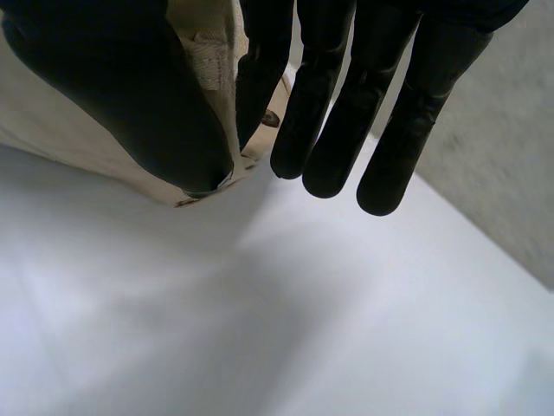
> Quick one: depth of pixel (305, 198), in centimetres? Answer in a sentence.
The z-distance from the camera to pixel (305, 198) is 32.2 cm.
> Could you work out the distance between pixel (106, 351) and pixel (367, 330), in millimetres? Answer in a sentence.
Taking depth into account, pixel (106, 351) and pixel (367, 330) are 164 mm apart.
